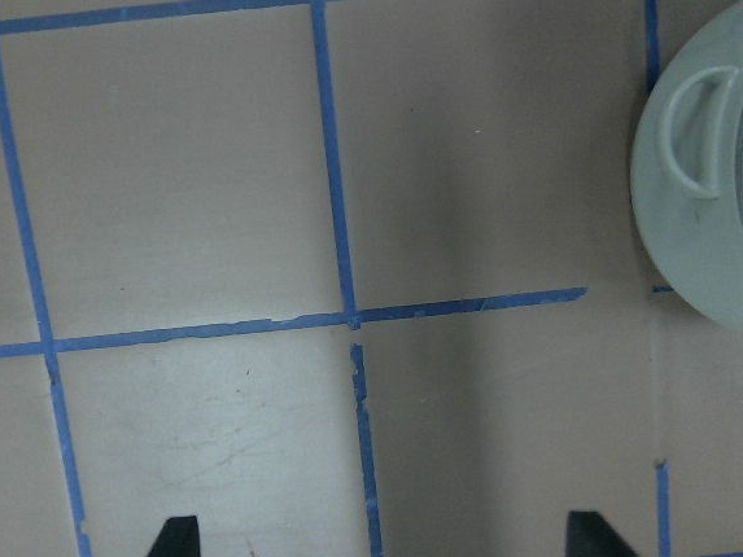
Prompt: How far forward must the end effector still travel before its fingertips come level with the pot at (699, 227)? Tell me briefly.
Response: About 25.4 centimetres along the axis.

Prompt: For the gripper to line up with the pot at (699, 227), what vertical move in the gripper frame is needed? Answer in a sentence.
Response: It's 8.9 centimetres up.

Prompt: Is the pot at (699, 227) leftward or rightward of the gripper? Tell me briefly.
Response: Hmm, right.

